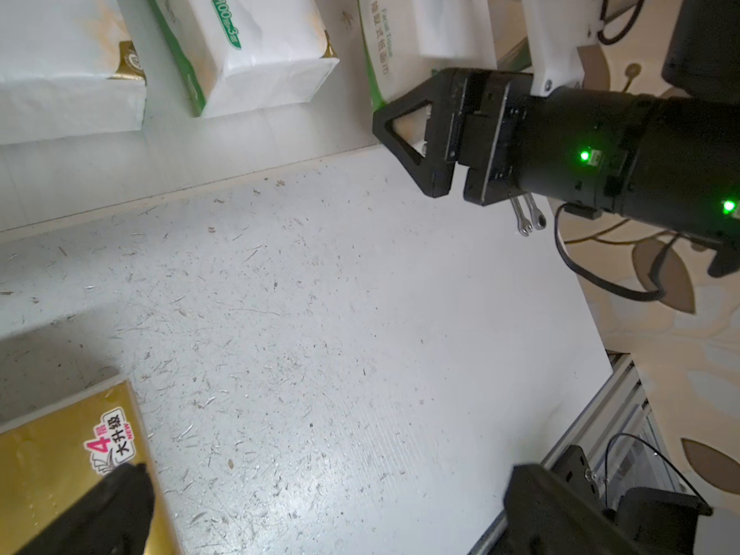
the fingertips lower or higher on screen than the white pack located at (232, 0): lower
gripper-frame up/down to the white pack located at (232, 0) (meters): up by 0.118
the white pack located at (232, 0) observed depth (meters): 0.205
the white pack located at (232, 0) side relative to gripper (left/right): left
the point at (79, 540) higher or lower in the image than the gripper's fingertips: lower
